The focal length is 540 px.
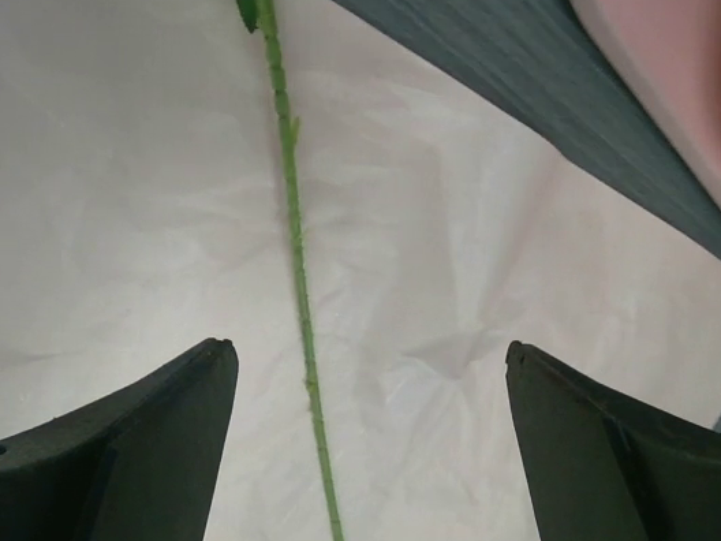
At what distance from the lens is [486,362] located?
30.7 cm

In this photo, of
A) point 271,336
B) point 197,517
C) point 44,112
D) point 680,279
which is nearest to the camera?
point 197,517

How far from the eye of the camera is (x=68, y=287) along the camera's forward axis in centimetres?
21.9

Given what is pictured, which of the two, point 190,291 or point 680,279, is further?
point 680,279

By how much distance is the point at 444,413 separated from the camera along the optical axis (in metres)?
0.307

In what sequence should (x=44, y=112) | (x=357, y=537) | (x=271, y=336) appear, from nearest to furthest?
(x=44, y=112) < (x=271, y=336) < (x=357, y=537)

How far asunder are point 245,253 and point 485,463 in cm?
20.6

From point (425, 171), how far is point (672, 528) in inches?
8.23

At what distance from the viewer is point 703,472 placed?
5.8cm

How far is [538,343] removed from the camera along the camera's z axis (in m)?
0.316

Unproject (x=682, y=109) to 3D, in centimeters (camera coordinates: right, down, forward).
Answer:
(16.3, -8.1, 26.5)

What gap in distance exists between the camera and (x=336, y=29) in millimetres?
224

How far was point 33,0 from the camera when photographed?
0.617 feet

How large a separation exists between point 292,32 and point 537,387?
0.172 metres

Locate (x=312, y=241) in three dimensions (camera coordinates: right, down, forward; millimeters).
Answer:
(-22, -13, 248)

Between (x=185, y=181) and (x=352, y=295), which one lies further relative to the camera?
(x=352, y=295)

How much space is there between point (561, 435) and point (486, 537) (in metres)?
0.296

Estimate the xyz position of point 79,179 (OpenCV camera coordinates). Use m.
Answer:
(-0.107, -0.035, 0.209)

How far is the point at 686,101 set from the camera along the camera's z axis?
263 millimetres

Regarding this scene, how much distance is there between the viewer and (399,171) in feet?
0.830

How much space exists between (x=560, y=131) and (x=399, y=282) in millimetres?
116

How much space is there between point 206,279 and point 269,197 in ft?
0.148

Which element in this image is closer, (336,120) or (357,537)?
(336,120)
